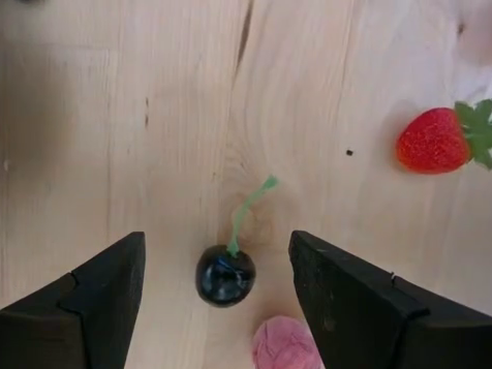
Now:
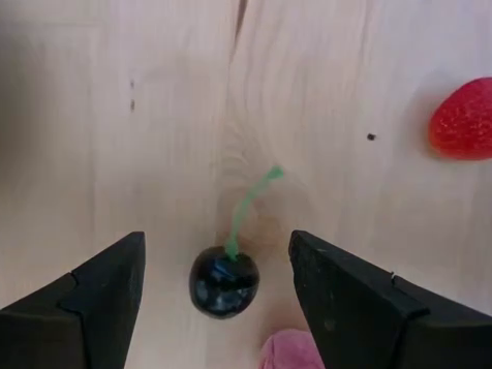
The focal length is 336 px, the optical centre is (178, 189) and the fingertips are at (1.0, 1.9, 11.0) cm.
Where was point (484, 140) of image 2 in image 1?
[438, 158]
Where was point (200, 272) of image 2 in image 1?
[204, 267]
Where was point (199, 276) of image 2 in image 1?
[204, 270]
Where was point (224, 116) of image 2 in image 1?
[226, 131]
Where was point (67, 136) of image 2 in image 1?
[87, 146]
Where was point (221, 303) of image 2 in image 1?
[223, 294]
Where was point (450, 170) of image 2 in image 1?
[413, 181]
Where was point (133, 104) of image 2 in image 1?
[147, 119]
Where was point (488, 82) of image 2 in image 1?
[442, 112]
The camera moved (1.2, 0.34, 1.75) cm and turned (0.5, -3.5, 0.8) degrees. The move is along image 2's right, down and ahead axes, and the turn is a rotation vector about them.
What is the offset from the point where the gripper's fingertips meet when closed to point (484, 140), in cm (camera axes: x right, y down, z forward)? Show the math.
Match in image 1: (438, 158)
Lens distortion: small
Without the rotation = (438, 158) rotated by (-0.5, 3.5, -0.8) degrees = (472, 155)
Parallax in y = 155 - 140 = 15 px
Pixels from centre = 155 - 189 = -34 px
Depth = (focal length * move down - pixels from centre * move ahead) / parallax = (336 * 0.34 - (-34) * 1.75) / 15 = (114.24 - (-59.5)) / 15 = 173.74 / 15 = 11.6 cm
Right of the camera = (x - centre x) * depth / focal length = (484 - 178) * 11.6 / 336 = 10.6 cm
Down from the camera = (y - centre y) * depth / focal length = (140 - 189) * 11.6 / 336 = -1.7 cm
From the fingertips = (right, down, depth) - fingertips = (10.6, -1.7, 11.6) - (1.0, 1.9, 11.0) = (9.6, -3.6, 0.6) cm
Between the fingers? no
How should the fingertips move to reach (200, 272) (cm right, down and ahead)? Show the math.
Match in image 1: (204, 267)
Lens distortion: small
Without the rotation = (204, 267) rotated by (-0.5, 3.5, -0.8) degrees = (226, 270)
Parallax in x = 226 - 200 = 26 px
Pixels from centre = 226 - 178 = 48 px
Depth = (focal length * move right - pixels from centre * move ahead) / parallax = (336 * 1.2 - 48 * 1.75) / 26 = (403.2 - 84) / 26 = 319.2 / 26 = 12.3 cm
Right of the camera = (x - centre x) * depth / focal length = (200 - 178) * 12.3 / 336 = 0.8 cm
Down from the camera = (y - centre y) * depth / focal length = (272 - 189) * 12.3 / 336 = 3.0 cm
From the fingertips = (right, down, depth) - fingertips = (0.8, 3.0, 12.3) - (1.0, 1.9, 11.0) = (-0.2, 1.1, 1.3) cm
Between the fingers? maybe
